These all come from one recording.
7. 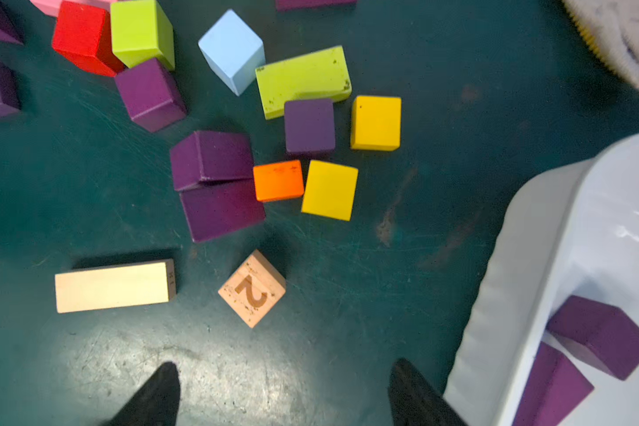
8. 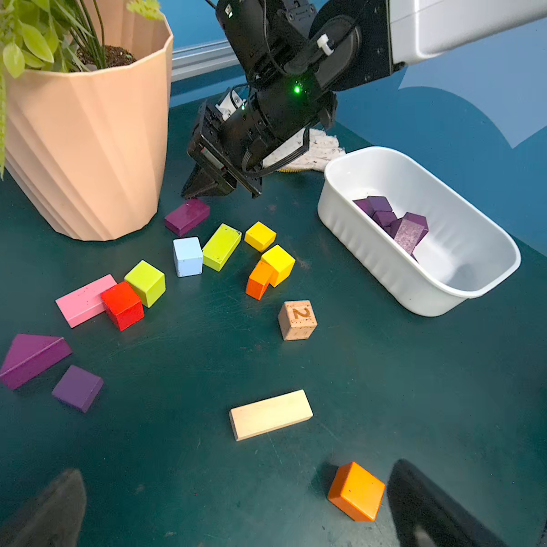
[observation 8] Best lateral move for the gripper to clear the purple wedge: right.
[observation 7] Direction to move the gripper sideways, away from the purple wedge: left.
